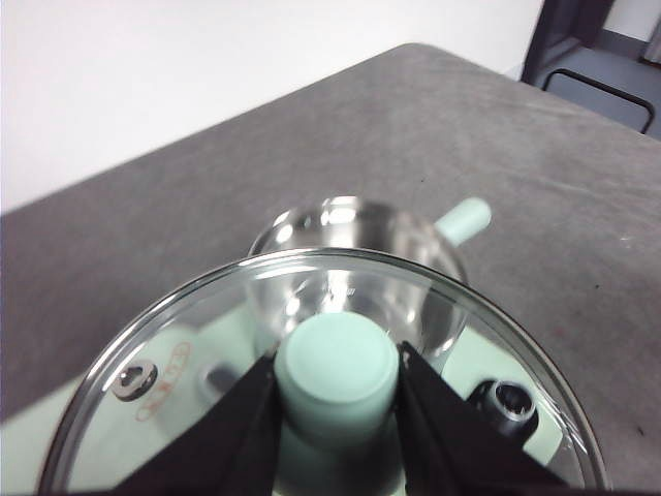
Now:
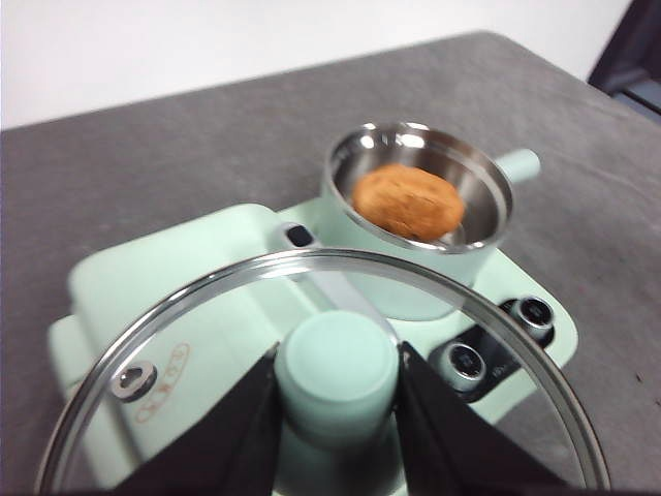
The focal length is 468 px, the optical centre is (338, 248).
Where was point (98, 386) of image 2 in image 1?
moved
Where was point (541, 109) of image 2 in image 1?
[483, 122]
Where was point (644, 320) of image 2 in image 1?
[633, 354]
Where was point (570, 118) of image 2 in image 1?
[514, 127]
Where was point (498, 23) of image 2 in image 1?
[423, 32]
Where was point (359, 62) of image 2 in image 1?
[285, 103]
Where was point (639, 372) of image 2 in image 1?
[640, 423]
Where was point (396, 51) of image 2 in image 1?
[322, 83]
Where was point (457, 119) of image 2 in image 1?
[397, 151]
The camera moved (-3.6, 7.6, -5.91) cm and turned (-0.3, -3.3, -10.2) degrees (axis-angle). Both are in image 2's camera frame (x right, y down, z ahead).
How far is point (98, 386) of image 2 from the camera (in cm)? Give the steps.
Match in image 1: it moved, so can't triangulate
Depth by eye ≈ 14.9 cm
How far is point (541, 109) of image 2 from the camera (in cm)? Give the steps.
Match in image 1: (483, 122)
Lens distortion: small
Corrected for the turn = (483, 122) rotated by (0.3, 3.3, 10.2) degrees = (534, 147)
Parallax in y = 147 − 109 = 38 px
Pixels from centre = 147 − 248 = -101 px
Depth = (focal length × move down − pixels from centre × move ahead) ÷ parallax = (468 × 7.6 − (-101) × (-5.91)) ÷ 38 = (3556.8 − 596.91) ÷ 38 = 2959.89 ÷ 38 = 77.9 cm
